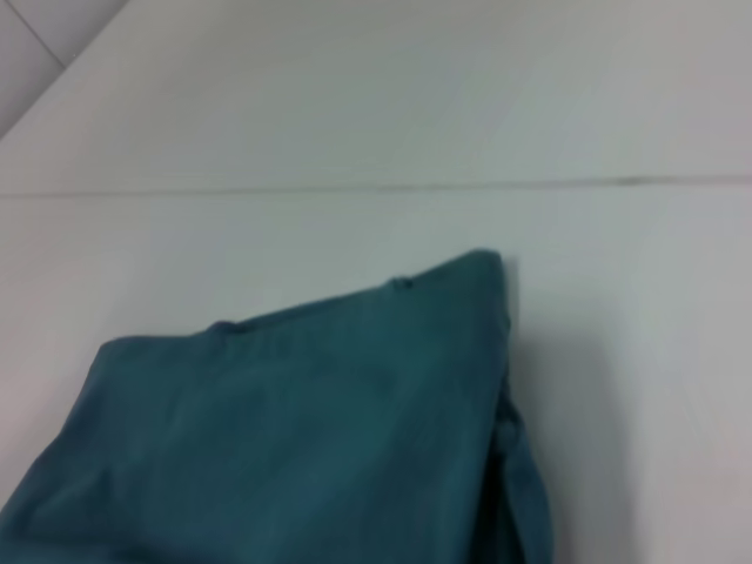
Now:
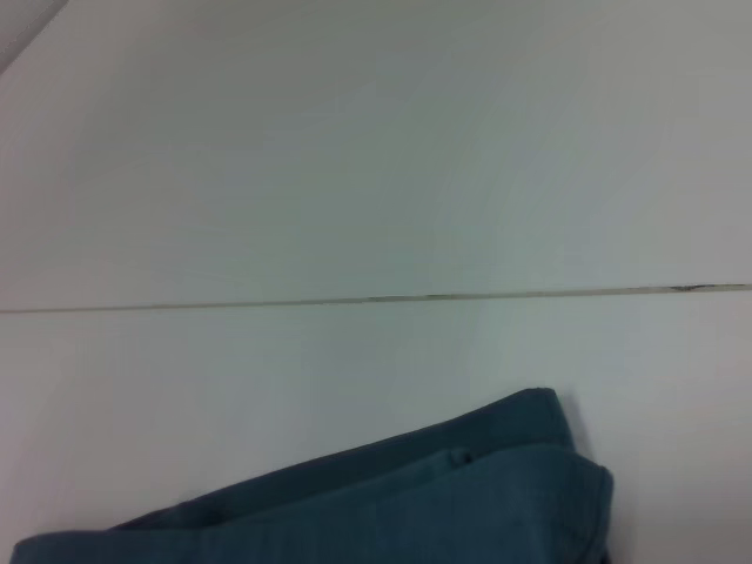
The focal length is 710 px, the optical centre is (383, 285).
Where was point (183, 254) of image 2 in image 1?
[250, 152]
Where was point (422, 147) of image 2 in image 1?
[452, 69]
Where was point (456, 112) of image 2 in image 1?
[486, 39]
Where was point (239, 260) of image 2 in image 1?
[291, 157]
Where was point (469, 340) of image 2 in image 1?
[450, 219]
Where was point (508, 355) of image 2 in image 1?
[476, 231]
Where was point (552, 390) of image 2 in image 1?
[498, 253]
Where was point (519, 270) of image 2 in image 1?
[502, 168]
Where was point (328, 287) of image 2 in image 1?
[354, 179]
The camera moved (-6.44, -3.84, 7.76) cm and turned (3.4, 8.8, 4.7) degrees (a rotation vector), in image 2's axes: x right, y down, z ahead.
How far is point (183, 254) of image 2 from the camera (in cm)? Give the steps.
In image 1: (250, 152)
Lens distortion: small
Without the rotation = (250, 152) rotated by (-3.4, -8.8, -4.7) degrees = (125, 207)
Disparity in x = 125 - 183 = -58 px
Pixels from centre = 125 - 383 = -258 px
Depth = (focal length · move right - pixels from centre · move ahead) / disparity = (710 · (-6.44) - (-258) · 7.76) / (-58) = (-4572.4 - (-2002.08)) / (-58) = -2570.32 / (-58) = 44.3 cm
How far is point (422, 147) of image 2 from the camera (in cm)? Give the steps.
In image 1: (452, 69)
Lens distortion: small
Without the rotation = (452, 69) rotated by (-3.4, -8.8, -4.7) degrees = (327, 114)
Disparity in x = 327 - 422 = -95 px
Pixels from centre = 327 - 383 = -56 px
Depth = (focal length · move right - pixels from centre · move ahead) / disparity = (710 · (-6.44) - (-56) · 7.76) / (-95) = (-4572.4 - (-434.56)) / (-95) = -4137.84 / (-95) = 43.6 cm
